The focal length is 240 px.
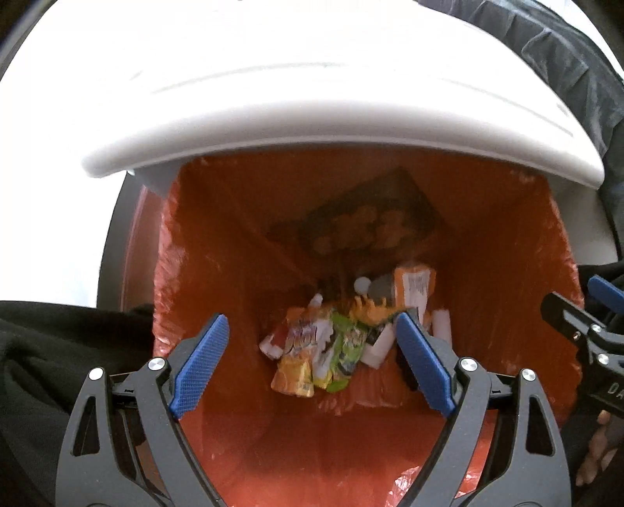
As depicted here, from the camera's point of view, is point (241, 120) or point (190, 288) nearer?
point (241, 120)

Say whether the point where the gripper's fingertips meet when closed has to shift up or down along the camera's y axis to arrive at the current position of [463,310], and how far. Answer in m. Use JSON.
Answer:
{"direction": "down", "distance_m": 0.056}

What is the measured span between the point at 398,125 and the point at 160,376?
160mm

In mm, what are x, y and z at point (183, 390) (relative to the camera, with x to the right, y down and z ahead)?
(-45, 47, 64)

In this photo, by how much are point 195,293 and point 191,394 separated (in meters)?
0.106

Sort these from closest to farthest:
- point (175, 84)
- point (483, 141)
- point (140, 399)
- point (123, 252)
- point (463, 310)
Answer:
point (140, 399) → point (483, 141) → point (175, 84) → point (463, 310) → point (123, 252)

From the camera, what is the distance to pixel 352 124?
0.378 feet

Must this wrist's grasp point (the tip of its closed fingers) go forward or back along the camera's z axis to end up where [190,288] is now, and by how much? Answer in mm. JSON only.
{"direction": "forward", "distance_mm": 27}

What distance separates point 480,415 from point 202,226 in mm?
203

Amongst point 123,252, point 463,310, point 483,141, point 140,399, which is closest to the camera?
point 140,399

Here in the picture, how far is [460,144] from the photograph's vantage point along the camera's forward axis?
0.388 feet

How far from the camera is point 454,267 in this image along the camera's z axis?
0.339 metres

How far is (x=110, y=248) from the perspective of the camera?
15.72 inches

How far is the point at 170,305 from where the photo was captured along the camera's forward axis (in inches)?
5.35

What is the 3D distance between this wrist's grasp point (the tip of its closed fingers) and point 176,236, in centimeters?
10.9

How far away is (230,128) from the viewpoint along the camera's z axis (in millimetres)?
115

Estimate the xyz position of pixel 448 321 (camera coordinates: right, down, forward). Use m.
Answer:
(0.232, 0.117, 0.356)

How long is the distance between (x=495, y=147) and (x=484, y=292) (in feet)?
0.768

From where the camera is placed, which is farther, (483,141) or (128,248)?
(128,248)

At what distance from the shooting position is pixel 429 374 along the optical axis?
0.075 meters

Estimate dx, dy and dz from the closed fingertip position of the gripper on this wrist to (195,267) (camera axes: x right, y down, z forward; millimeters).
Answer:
(-89, -24, 36)

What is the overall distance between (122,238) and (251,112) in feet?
1.763

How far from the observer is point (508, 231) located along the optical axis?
216 mm

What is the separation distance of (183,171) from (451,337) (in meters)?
0.439

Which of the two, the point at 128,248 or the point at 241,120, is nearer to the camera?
the point at 241,120

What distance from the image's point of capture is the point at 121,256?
1.428ft

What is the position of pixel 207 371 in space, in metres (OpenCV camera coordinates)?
(-0.046, 0.051, 0.089)
